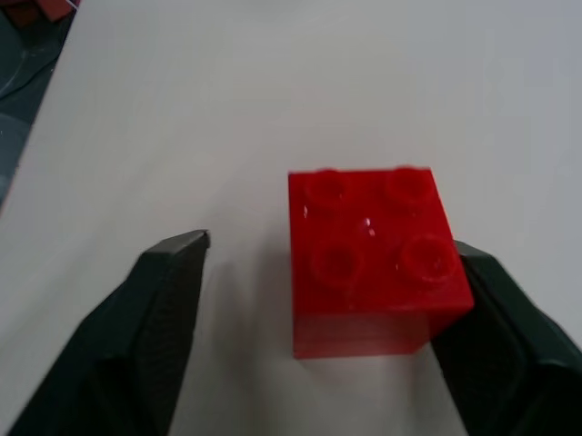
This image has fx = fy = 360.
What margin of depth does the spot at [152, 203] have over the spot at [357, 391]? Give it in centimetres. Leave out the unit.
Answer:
3.3
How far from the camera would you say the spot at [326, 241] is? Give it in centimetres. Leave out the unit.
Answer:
7.3
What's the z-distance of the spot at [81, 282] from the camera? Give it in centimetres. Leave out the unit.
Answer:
11.2
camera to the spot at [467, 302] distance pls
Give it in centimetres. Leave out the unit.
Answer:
6.8
